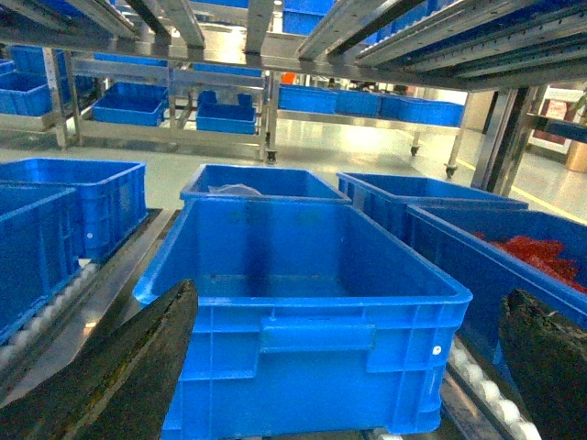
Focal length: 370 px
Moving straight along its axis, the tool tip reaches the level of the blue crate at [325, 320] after 16 centimeters.
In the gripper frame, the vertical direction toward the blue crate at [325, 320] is down.
